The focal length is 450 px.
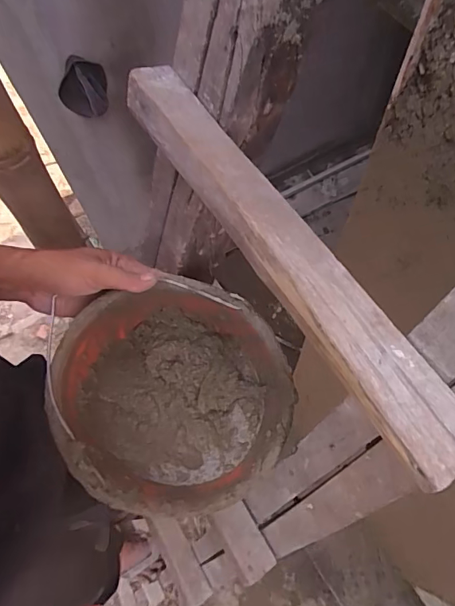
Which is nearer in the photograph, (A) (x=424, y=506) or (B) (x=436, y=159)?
(B) (x=436, y=159)

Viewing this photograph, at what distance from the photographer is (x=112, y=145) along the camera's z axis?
1.849m

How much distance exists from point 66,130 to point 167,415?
5.050 feet

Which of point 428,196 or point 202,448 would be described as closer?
point 202,448

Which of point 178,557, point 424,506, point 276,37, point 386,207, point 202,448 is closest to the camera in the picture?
point 276,37

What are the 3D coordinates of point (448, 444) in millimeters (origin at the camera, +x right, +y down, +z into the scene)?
(131, 83, 262)

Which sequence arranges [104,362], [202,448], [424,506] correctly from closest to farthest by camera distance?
[202,448], [104,362], [424,506]

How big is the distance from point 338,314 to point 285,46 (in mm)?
209

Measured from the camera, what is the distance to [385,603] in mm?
1921

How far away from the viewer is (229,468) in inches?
19.89

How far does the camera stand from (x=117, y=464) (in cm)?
48.9

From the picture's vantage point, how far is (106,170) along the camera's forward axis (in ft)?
6.368

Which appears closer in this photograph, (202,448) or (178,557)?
(202,448)

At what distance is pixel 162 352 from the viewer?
1.820 ft

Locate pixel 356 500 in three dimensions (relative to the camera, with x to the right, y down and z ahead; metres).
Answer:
(0.112, 0.170, 0.395)

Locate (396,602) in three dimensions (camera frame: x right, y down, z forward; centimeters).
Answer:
(70.3, 122.9, 191.1)

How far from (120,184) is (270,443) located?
68.67 inches

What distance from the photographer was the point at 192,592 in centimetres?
83.5

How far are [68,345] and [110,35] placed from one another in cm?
148.4

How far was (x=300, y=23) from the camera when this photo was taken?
0.314 meters

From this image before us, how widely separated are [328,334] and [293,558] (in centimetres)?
203.7

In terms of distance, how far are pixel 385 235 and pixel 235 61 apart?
45.9 centimetres

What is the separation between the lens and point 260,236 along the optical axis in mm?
308
